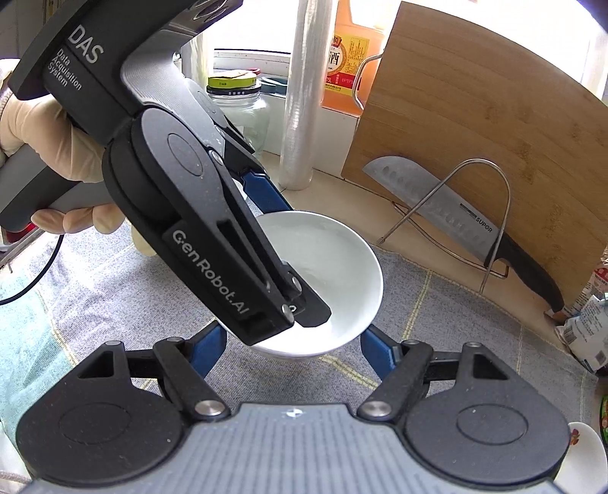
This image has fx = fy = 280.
* **lens-to-spot at pixel (x=398, y=53) distance (centimetres):** 25
* **lens-to-spot at pixel (x=486, y=265) distance (centimetres):** 27
* **lens-to-spot at pixel (x=197, y=225) distance (centimetres):** 7
* **lens-to-spot at pixel (x=202, y=316) distance (centimetres):** 25
